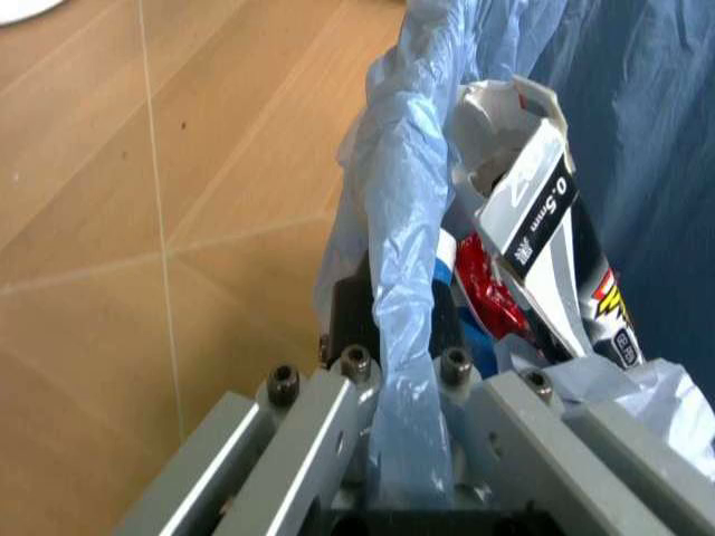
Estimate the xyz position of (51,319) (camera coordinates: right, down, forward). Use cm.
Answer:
(-33.3, 4.2, 39.2)

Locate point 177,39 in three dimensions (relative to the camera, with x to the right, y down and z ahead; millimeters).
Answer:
(-285, -275, 574)

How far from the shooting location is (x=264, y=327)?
43.8 cm

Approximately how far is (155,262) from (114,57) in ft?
0.91

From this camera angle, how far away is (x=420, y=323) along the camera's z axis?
0.10 metres

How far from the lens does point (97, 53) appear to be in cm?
53.3

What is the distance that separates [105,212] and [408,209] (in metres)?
0.48

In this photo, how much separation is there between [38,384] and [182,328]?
0.461 ft

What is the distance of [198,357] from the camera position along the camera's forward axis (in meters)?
0.41

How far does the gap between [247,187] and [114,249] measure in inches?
6.76

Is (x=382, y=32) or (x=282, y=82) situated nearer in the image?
(x=282, y=82)

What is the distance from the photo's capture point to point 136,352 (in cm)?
39.8

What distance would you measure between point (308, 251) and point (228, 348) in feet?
0.46

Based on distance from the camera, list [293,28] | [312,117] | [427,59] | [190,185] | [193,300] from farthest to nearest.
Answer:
[293,28], [312,117], [190,185], [193,300], [427,59]

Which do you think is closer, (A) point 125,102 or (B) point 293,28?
(A) point 125,102

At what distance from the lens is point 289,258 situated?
0.48 metres

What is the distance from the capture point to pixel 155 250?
1.456 feet

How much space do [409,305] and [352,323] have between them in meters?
0.02

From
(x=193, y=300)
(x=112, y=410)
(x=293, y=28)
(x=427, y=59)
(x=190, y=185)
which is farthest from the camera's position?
(x=293, y=28)

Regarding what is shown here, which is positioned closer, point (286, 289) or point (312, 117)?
point (286, 289)

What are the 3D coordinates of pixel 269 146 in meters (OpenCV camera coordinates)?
(-0.126, -0.135, 0.534)

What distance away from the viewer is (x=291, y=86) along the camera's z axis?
585 millimetres

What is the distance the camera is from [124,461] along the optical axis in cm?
35.8
